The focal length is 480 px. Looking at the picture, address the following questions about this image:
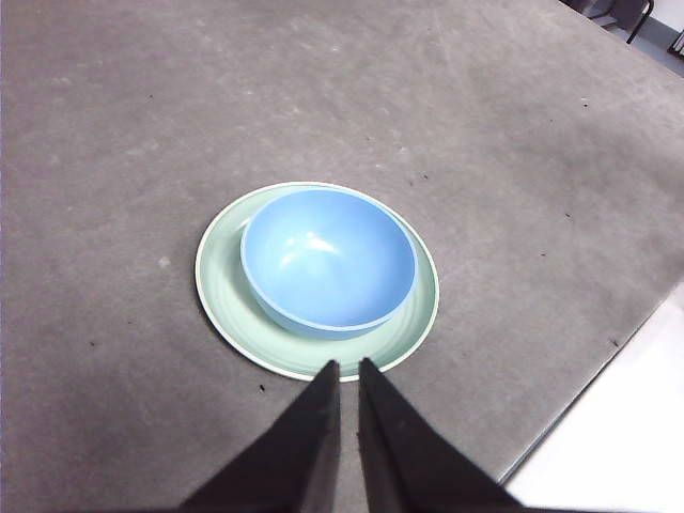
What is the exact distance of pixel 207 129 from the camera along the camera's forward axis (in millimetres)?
514

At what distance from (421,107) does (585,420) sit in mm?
410

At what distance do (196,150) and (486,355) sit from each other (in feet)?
1.118

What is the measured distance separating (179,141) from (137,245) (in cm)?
13.8

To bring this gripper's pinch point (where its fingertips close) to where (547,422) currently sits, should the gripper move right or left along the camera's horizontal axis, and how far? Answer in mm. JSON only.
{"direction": "right", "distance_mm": 154}

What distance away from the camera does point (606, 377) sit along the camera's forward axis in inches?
16.57

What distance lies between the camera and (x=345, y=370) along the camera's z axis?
371 millimetres

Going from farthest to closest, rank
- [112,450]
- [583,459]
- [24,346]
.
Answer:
[583,459], [24,346], [112,450]

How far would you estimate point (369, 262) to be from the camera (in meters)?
0.428

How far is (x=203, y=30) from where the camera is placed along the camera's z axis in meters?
0.631

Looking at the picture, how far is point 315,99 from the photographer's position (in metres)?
0.586

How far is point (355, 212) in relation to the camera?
0.428 metres

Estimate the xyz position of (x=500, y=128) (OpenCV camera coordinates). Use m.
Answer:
(0.194, -0.166, 0.629)

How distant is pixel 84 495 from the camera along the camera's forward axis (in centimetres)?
29.0

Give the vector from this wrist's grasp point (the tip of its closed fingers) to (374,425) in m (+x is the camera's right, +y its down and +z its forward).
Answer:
(0.004, 0.002, -0.032)

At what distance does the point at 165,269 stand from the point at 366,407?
0.337 meters

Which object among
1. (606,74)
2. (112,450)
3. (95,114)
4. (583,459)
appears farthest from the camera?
(606,74)

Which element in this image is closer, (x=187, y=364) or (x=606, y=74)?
(x=187, y=364)

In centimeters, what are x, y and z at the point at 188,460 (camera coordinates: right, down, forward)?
(-10.4, 13.1, 31.3)

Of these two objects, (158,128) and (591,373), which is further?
(158,128)

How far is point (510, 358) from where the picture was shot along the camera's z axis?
0.412m

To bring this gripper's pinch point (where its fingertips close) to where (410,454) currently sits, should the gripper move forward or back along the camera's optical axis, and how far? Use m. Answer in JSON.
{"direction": "back", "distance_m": 0.045}

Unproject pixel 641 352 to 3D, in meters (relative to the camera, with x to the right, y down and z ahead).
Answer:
(0.267, 0.087, 0.446)

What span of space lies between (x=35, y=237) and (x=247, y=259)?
17.5 cm

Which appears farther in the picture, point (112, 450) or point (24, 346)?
point (24, 346)

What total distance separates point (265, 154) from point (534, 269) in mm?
298

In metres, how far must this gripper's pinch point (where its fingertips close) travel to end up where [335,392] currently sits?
0.020
